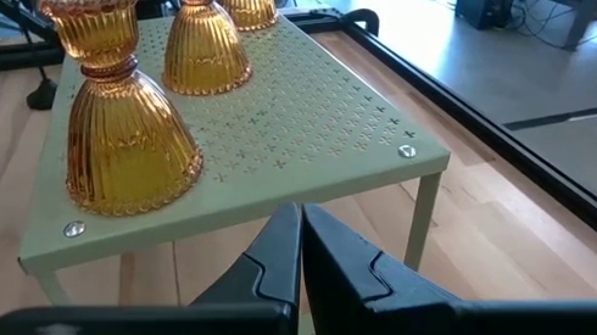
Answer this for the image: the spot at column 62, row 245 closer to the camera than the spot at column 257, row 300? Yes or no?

no

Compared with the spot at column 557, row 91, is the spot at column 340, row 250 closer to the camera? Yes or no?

yes

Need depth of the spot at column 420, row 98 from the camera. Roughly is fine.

57 centimeters

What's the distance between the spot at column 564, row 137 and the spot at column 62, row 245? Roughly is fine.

259 centimeters

